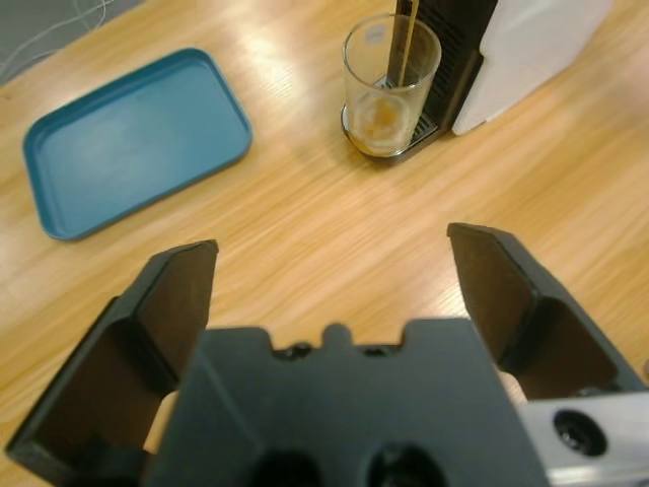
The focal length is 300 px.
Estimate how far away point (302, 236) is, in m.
0.301
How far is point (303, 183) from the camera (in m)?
0.317
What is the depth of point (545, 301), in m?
0.071
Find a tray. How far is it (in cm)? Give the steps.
Location: (165, 126)
Edge pixels: (32, 191), (231, 93)
Apparent size = √((231 - 32)² + (191 - 93)²) = 222 px
True size ≈ 24.0 cm
Depth = focal length · true size / apparent size = 300 · 24.0 / 222 = 32.4 cm
